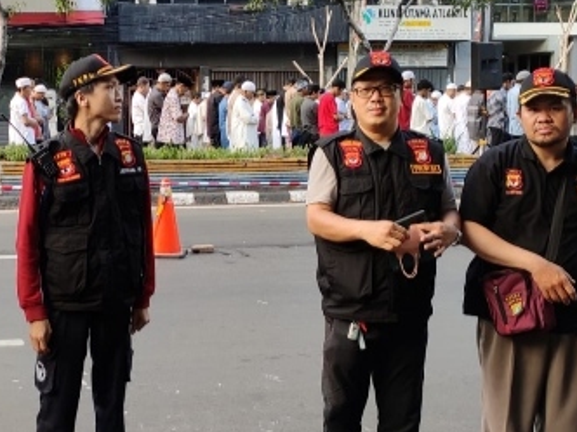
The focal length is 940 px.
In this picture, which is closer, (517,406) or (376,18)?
(517,406)

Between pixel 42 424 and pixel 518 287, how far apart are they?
1750 millimetres

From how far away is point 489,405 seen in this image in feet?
11.9

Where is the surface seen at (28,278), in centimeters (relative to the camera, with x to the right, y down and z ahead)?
(-90, 22, 318)

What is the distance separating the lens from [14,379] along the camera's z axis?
5.11 m

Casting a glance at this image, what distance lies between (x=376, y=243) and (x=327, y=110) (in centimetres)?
1128

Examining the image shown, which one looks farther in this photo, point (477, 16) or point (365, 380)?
point (477, 16)

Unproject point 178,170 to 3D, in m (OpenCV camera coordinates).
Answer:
(-1.62, -0.66, 13.69)

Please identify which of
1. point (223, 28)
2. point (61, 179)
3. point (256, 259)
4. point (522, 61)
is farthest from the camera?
point (522, 61)

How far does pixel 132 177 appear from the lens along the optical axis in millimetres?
3328

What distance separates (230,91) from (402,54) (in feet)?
43.5

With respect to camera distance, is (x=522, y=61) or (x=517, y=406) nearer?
(x=517, y=406)

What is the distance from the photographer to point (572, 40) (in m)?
31.7

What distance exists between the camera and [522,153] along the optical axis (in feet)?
11.4

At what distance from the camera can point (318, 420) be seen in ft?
15.5

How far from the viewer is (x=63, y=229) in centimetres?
321

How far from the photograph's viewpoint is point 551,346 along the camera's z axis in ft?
11.6

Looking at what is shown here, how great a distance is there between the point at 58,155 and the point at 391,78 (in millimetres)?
1198

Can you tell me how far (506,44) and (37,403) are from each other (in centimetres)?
3192

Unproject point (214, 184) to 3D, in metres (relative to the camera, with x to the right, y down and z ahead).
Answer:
(-1.06, -0.45, 13.36)

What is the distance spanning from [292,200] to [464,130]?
633cm

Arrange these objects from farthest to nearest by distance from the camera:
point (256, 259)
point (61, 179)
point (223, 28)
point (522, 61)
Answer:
point (522, 61), point (223, 28), point (256, 259), point (61, 179)

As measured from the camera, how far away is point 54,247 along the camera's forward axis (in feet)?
10.5
